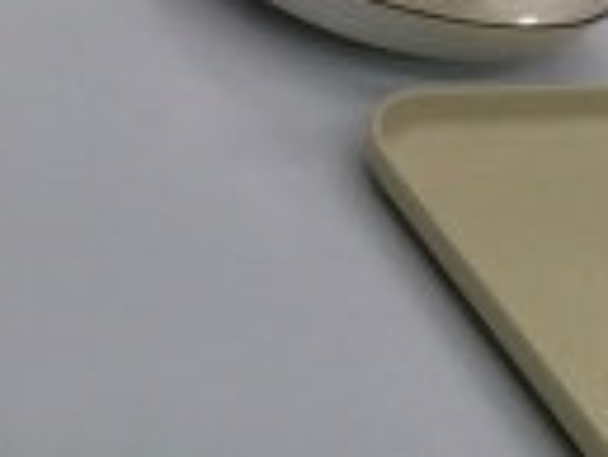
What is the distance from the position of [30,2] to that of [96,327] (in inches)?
5.91

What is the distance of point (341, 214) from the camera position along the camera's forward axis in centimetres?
29.1

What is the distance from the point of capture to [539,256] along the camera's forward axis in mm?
296

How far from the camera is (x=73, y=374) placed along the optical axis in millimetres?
218

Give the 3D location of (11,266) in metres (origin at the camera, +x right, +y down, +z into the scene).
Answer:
(-0.070, 0.009, 0.238)

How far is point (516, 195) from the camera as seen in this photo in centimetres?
31.6

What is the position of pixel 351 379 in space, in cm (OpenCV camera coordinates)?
(1.0, 3.5, 24.2)

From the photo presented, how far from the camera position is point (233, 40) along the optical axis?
13.80 inches

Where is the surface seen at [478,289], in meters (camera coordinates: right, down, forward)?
(0.043, 0.015, 0.263)

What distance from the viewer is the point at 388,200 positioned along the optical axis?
0.994ft

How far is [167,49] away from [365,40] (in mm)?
67

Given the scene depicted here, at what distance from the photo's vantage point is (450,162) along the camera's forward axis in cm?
31.9

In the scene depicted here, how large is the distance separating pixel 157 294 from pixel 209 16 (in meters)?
0.146

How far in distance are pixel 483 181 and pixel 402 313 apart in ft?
0.226

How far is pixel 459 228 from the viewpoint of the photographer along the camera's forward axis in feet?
0.967

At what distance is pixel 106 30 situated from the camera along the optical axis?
0.334 metres
